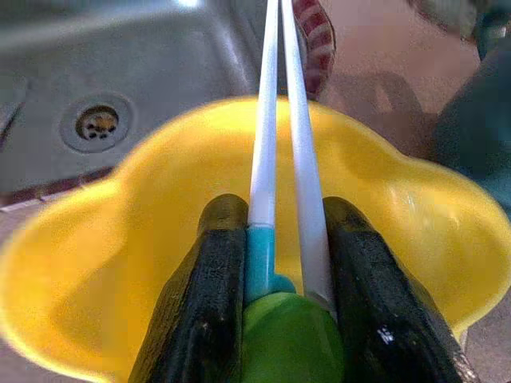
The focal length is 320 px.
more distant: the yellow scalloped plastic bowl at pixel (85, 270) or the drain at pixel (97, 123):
The drain
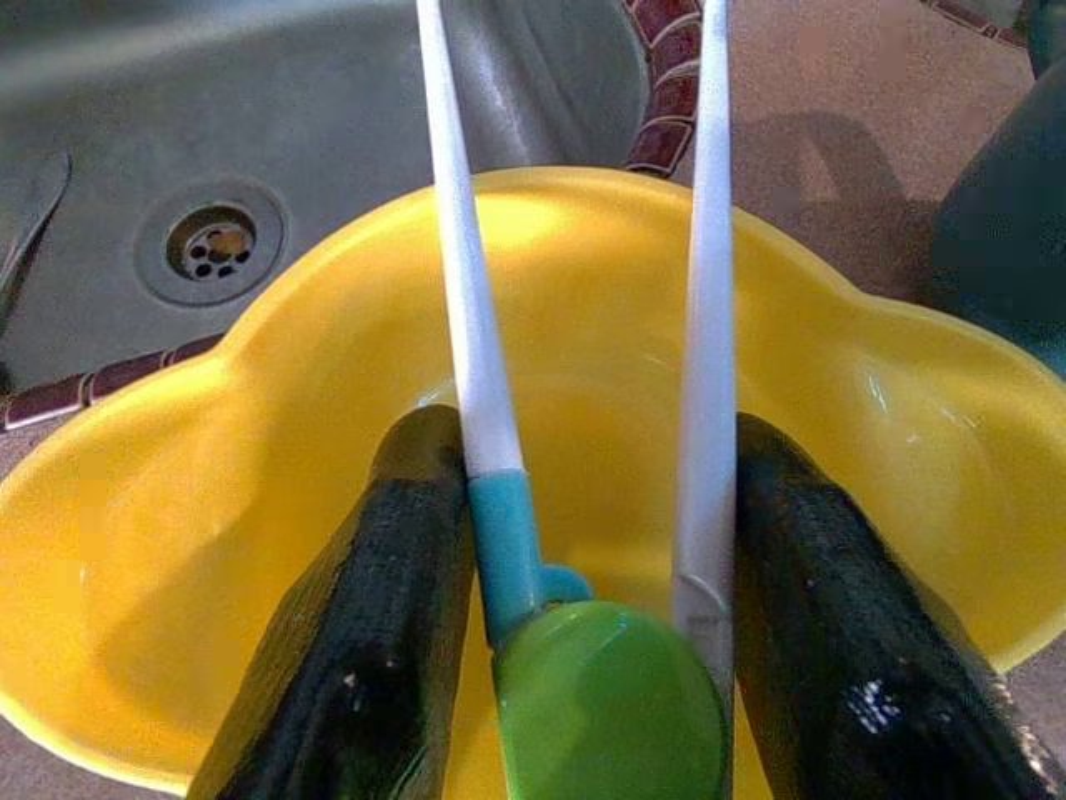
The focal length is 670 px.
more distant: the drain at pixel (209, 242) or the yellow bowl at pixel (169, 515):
The drain
